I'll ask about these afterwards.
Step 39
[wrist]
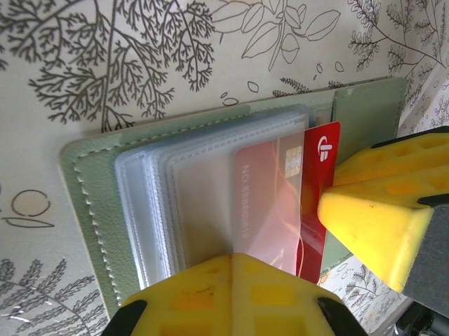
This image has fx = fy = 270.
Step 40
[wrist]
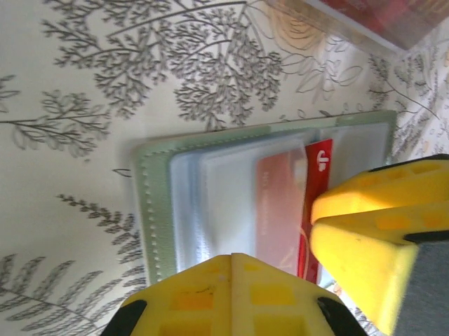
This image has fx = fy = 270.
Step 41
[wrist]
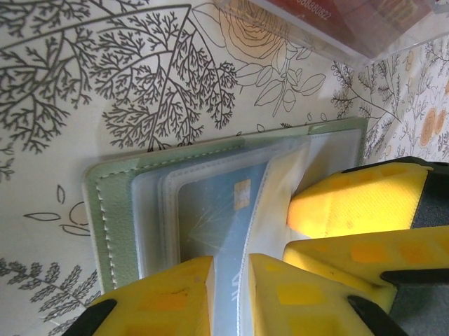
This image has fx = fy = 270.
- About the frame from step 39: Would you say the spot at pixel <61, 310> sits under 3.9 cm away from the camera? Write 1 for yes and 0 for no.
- 0
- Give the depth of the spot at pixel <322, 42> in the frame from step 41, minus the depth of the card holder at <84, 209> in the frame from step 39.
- 5.0 cm
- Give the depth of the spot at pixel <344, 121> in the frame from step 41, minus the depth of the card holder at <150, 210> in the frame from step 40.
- 6.0 cm
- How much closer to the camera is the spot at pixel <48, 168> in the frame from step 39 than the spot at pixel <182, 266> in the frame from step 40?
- 4.1 cm
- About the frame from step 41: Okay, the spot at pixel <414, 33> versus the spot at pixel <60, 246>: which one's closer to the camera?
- the spot at pixel <60, 246>
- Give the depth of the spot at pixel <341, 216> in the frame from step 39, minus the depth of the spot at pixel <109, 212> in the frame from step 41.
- 2.4 cm
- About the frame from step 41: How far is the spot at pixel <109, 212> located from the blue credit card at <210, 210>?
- about 3.2 cm
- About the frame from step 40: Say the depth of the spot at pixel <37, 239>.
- about 7.6 cm
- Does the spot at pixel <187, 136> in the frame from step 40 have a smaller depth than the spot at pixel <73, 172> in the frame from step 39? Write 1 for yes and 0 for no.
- 0
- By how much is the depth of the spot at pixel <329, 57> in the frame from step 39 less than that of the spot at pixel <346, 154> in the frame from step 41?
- 5.5 cm
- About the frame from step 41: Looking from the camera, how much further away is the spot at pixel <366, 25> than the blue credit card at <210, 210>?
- about 2.1 cm
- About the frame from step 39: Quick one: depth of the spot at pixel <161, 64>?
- about 7.3 cm
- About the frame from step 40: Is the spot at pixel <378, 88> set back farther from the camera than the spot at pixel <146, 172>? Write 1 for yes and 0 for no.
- 1
